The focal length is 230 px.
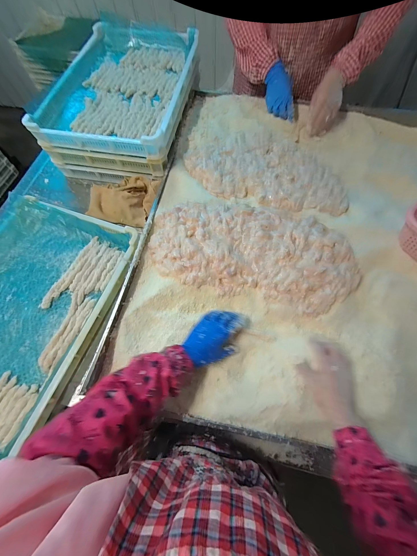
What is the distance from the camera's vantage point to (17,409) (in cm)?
48.2

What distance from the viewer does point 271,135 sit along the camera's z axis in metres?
0.741

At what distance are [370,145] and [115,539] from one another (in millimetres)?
1133

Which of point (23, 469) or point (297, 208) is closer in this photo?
point (23, 469)

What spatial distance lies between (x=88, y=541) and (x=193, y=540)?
3.09 inches

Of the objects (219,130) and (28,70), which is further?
(28,70)

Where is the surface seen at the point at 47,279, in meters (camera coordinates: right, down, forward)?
(-0.442, 0.004, 0.622)

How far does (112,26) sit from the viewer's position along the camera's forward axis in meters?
0.882

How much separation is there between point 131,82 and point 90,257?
623 mm

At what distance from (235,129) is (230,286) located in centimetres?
56.9

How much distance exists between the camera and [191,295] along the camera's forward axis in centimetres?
54.0

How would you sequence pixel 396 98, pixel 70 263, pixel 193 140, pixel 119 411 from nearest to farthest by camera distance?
pixel 119 411
pixel 70 263
pixel 193 140
pixel 396 98

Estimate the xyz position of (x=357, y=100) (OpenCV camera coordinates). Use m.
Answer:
(0.950, -1.135, 1.441)

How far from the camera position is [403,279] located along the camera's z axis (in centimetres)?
57.4

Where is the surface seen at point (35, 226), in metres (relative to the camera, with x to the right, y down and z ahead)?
(-0.508, -0.149, 0.661)

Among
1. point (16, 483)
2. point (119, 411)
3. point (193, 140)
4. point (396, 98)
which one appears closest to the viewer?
point (16, 483)

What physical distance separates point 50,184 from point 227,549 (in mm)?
980

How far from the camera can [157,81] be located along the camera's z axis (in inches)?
30.24

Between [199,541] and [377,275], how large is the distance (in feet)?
2.070

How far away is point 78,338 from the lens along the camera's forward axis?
522mm

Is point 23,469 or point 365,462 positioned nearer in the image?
point 23,469

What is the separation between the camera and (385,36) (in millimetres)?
681

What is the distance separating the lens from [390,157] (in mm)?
805
